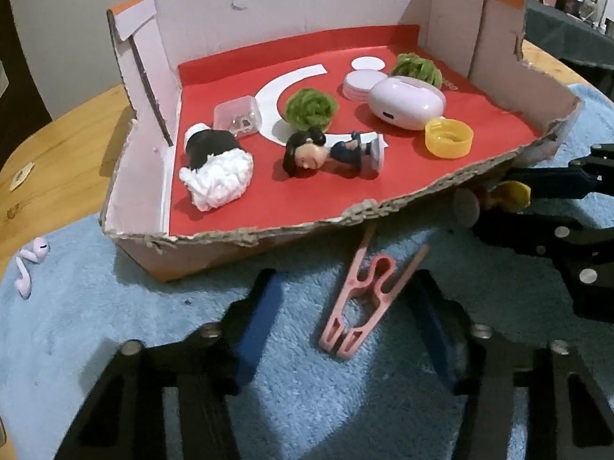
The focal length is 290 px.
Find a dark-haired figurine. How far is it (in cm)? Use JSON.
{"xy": [307, 151], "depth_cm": 14.4}
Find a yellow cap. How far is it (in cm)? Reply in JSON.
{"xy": [447, 136], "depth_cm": 17.3}
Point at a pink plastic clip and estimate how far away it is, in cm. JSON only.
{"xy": [382, 295], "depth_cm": 11.0}
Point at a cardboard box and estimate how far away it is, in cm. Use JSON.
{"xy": [216, 22], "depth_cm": 20.3}
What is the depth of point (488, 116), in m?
0.198
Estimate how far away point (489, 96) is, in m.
0.224
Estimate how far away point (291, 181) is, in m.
0.153
